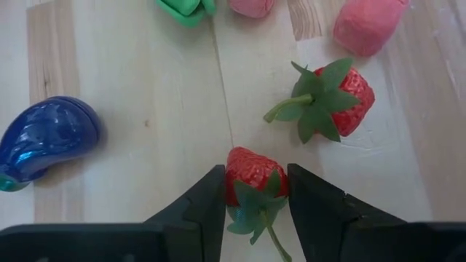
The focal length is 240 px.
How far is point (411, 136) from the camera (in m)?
0.114
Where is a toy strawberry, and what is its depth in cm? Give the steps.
Location: (330, 102)
Endpoints: (300, 137), (347, 58)
Span in pixels = √((347 - 300)² + (137 - 58)²) = 92 px
Actual span ≈ 3.9 cm
Depth = focal length × actual span / span in pixels = 240 × 3.9 / 92 = 10.2 cm
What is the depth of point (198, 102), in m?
0.136
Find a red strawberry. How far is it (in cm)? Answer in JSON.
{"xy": [251, 167], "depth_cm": 10.0}
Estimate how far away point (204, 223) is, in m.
0.062
